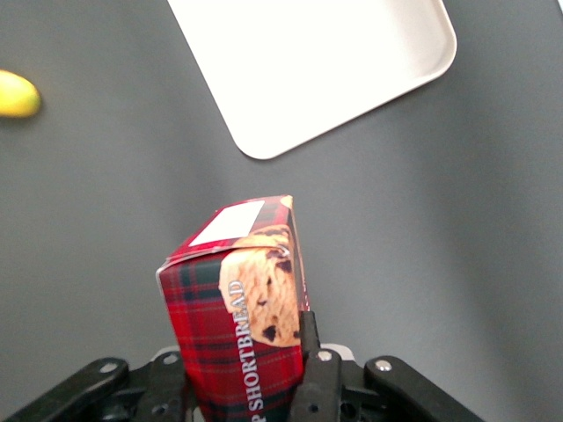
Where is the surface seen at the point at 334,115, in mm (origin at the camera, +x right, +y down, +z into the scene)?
(56, -111, 377)

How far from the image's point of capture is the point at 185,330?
97 mm

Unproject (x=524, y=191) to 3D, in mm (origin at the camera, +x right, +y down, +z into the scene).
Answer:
(264, -27, 372)

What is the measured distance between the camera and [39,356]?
0.445 m

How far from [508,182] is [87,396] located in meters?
0.418

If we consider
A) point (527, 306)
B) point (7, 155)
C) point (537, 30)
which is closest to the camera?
point (537, 30)

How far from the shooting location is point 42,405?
0.094 meters

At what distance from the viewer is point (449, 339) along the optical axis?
399 millimetres

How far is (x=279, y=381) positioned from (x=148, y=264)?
1.180 feet

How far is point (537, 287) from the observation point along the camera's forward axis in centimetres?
38.4

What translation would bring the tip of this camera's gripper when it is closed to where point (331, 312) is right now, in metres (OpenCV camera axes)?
(0.068, 0.063, 0.243)

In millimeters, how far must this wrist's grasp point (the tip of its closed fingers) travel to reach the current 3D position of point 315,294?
250

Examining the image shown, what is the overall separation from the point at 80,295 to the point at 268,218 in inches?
16.07

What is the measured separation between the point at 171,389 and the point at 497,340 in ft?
1.385

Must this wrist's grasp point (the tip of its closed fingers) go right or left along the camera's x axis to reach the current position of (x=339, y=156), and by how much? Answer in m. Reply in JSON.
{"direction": "right", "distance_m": 0.074}

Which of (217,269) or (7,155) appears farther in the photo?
(7,155)

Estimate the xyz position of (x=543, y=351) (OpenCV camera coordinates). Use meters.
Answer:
(0.299, 0.157, 0.392)

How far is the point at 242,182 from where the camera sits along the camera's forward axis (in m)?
0.395

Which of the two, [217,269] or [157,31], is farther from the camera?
[157,31]

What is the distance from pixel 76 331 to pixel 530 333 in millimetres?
553

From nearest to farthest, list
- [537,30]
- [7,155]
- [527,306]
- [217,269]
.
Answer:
1. [217,269]
2. [537,30]
3. [527,306]
4. [7,155]

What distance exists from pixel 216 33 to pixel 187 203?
0.193 m

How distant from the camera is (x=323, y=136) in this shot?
0.381 m

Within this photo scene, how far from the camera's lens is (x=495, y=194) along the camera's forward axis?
14.74 inches

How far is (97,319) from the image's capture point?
43.2 centimetres

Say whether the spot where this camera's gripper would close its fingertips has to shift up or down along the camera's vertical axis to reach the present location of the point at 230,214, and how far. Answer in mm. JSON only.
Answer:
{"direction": "up", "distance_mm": 53}

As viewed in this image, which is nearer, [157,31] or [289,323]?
[289,323]
